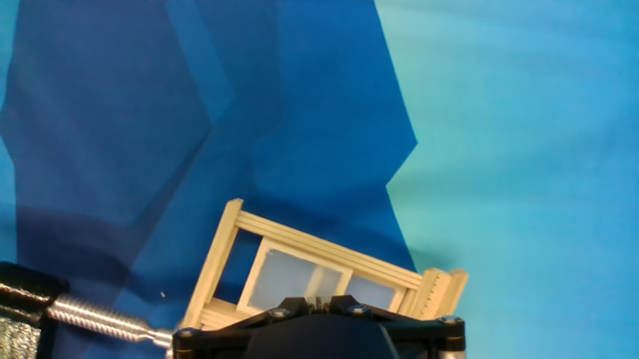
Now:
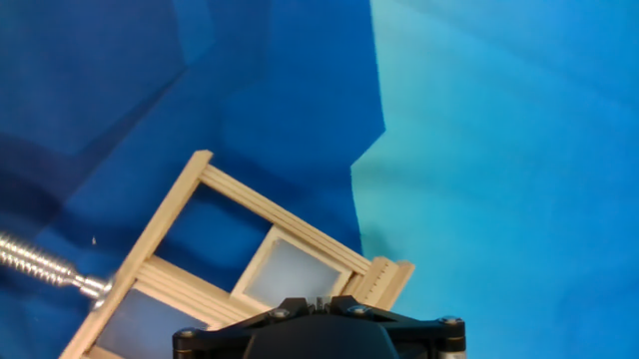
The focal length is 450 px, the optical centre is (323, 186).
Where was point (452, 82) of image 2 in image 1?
[482, 77]
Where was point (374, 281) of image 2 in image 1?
[428, 296]
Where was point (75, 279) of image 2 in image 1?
[148, 333]
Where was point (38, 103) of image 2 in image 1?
[94, 185]
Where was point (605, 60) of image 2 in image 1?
out of view
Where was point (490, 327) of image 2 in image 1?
[577, 327]
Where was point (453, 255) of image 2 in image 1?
[518, 258]
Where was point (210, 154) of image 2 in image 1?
[241, 201]
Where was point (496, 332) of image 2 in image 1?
[585, 332]
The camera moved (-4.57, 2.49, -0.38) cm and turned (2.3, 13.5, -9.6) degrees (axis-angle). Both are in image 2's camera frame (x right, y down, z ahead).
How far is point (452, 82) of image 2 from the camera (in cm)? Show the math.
Same point in image 1: (482, 77)
Lens distortion: small
Without the rotation = (482, 77) rotated by (-2.3, -13.5, 9.6) degrees = (383, 119)
Parallax in x = 383 - 452 = -69 px
Pixels from centre = 383 - 323 = 60 px
Depth = (focal length × move right - pixels from centre × move ahead) / parallax = (450 × (-4.57) - 60 × (-0.38)) / (-69) = (-2056.5 - (-22.8)) / (-69) = -2033.7 / (-69) = 29.5 cm
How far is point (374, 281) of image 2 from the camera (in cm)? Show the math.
Same point in image 1: (428, 296)
Lens distortion: small
Without the rotation = (428, 296) rotated by (-2.3, -13.5, 9.6) degrees = (300, 320)
Parallax in x = 300 - 374 = -74 px
Pixels from centre = 300 - 323 = -23 px
Depth = (focal length × move right - pixels from centre × move ahead) / parallax = (450 × (-4.57) - (-23) × (-0.38)) / (-74) = (-2056.5 - 8.74) / (-74) = -2065.24 / (-74) = 27.9 cm
